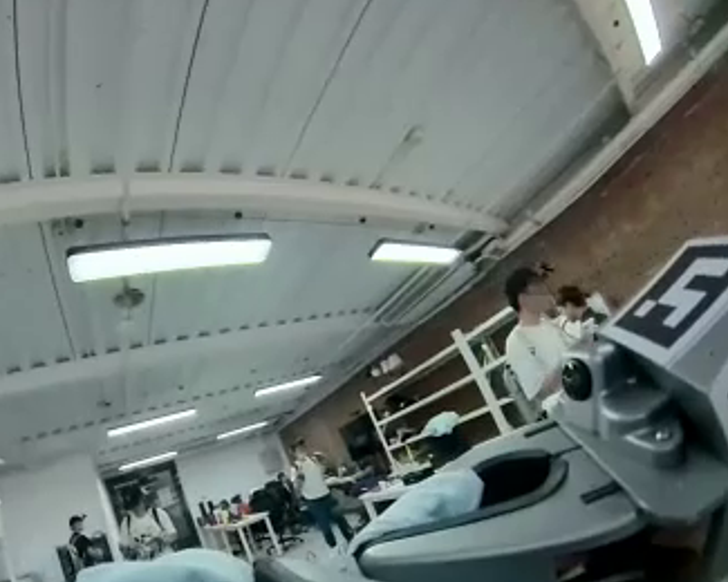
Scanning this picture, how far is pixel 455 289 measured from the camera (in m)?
5.029

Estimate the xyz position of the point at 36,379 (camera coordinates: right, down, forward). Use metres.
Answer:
(-2.898, 0.624, 2.055)

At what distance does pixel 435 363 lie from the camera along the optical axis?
4796mm

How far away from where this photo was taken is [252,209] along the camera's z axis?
6.833ft

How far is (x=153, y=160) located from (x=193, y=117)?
31.0cm

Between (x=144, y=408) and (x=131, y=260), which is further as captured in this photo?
(x=144, y=408)

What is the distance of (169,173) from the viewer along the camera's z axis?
1699 millimetres

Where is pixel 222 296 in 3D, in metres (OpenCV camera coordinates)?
(-1.261, 0.009, 2.940)

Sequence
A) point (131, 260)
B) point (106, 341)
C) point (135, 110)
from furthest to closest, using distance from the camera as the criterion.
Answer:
point (106, 341)
point (131, 260)
point (135, 110)

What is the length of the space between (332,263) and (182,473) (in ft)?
13.217

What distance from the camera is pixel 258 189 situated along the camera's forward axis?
2042 mm

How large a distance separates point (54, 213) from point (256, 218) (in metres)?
1.330

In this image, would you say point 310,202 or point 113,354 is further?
point 113,354

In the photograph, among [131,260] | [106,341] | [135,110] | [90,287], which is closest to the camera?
[135,110]

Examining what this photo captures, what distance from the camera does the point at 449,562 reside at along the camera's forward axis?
3.71 inches

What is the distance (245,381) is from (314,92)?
3989 millimetres

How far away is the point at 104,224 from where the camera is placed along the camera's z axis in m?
1.669

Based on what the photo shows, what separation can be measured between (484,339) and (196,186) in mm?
3686

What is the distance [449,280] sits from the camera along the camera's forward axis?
4.652m

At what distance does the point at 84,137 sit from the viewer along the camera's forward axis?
1262 millimetres

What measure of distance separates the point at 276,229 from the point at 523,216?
2.943m

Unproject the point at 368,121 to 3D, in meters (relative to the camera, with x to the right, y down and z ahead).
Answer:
(0.067, -1.082, 2.238)

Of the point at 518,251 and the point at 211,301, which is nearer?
the point at 211,301
